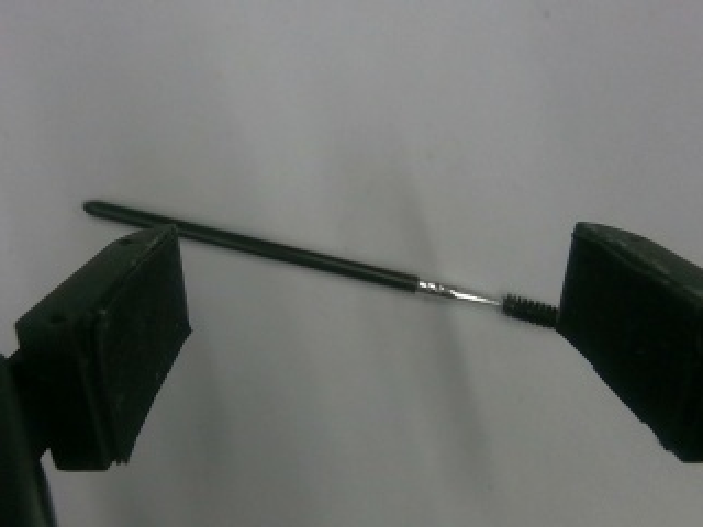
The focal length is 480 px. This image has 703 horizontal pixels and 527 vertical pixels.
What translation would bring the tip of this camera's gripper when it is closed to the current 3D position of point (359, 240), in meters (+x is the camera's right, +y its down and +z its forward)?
(-0.004, -0.014, 0.052)

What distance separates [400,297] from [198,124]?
92 mm

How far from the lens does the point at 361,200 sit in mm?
164

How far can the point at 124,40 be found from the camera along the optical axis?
0.533ft

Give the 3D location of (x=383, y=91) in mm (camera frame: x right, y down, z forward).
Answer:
(11, -59, 165)

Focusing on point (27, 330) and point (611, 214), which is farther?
point (611, 214)

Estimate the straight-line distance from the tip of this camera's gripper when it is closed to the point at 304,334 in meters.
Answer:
0.059

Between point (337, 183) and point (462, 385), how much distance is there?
0.082 meters

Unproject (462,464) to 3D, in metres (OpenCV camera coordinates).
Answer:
(0.038, 0.069, 0.164)

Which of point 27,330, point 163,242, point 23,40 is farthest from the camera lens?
point 23,40

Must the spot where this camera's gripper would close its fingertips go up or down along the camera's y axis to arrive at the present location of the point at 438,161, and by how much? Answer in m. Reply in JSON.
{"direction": "up", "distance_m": 0.042}

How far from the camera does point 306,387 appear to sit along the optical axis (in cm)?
16.4

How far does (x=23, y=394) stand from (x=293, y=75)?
13.2cm

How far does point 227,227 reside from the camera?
0.163 m

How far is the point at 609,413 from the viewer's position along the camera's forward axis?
16.6 centimetres

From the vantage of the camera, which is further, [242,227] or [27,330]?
[242,227]

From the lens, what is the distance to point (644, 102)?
6.57 inches

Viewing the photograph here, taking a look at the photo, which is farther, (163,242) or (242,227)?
(242,227)

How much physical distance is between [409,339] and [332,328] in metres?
0.027

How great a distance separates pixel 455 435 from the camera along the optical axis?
0.540 ft

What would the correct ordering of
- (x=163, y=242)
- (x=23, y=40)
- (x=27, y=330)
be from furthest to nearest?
(x=23, y=40), (x=163, y=242), (x=27, y=330)

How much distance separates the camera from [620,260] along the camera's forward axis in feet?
0.274

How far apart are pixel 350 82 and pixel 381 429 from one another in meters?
0.120

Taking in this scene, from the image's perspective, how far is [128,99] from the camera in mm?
162

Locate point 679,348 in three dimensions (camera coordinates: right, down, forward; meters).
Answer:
(0.049, 0.013, 0.072)

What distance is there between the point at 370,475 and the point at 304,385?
38mm

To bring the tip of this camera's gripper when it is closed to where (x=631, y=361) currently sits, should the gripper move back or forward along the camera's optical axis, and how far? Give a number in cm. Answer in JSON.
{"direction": "back", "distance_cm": 3.1}
